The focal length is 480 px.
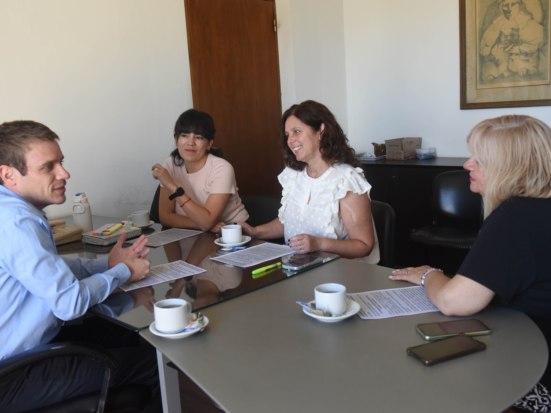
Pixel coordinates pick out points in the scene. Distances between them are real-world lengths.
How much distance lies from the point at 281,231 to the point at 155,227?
2.36ft

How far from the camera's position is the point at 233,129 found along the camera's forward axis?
384cm

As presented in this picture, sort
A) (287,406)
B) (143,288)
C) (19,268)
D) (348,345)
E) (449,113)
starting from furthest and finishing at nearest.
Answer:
(449,113) > (143,288) > (19,268) > (348,345) > (287,406)

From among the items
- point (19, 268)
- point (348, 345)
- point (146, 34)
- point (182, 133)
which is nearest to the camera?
point (348, 345)

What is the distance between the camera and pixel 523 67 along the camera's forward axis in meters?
3.58

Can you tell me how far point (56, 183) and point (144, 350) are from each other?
0.63m

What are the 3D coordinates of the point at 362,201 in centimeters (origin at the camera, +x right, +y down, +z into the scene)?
(37, -2, 201)

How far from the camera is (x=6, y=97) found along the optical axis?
8.84 ft

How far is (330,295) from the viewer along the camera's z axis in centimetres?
123

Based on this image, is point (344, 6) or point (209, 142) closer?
point (209, 142)

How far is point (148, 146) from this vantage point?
3374mm

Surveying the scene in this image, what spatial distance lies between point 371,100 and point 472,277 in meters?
3.50

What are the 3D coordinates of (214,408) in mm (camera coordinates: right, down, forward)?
(-263, 873, 2058)

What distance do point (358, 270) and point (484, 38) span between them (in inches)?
115

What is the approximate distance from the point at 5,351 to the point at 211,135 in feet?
5.31

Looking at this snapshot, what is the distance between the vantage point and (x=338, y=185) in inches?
81.8

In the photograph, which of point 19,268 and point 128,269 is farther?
point 128,269

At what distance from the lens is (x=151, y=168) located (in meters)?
3.41

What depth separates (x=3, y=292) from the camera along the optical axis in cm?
136

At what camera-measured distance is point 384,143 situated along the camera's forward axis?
14.4 ft

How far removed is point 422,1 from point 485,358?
3.70 meters

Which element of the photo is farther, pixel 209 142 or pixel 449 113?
pixel 449 113

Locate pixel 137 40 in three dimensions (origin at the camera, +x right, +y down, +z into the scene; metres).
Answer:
(-0.94, -1.13, 3.24)
